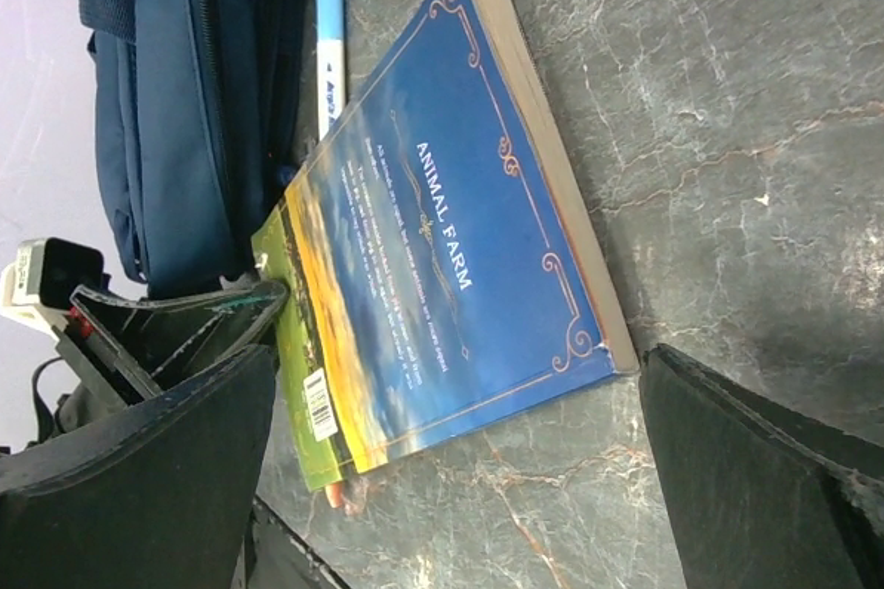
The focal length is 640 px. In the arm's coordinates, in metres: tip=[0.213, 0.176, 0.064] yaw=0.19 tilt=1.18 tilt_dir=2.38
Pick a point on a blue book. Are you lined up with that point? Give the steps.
Blue book: pixel (446, 253)
Where the gripper would land if lowered straight down: (593, 342)
Error right in the image ≈ -0.062 m
Error up in the image ≈ 0.025 m
Image right, in the arm's axes = (cos(yaw), sin(yaw)) = (cos(0.19), sin(0.19)) = (0.982, 0.189)
Image up, in the arm's axes = (-sin(yaw), cos(yaw)) = (-0.189, 0.982)
Move = error right × image right + error up × image up = -0.062 × (0.982, 0.189) + 0.025 × (-0.189, 0.982) = (-0.066, 0.013) m
Target = tip + move = (0.213, 0.176) + (-0.066, 0.013) = (0.147, 0.189) m
Distance to move = √((-0.066)² + 0.013²) = 0.067 m
Lined up (within 0.02 m)? 0.067 ≥ 0.02, so no
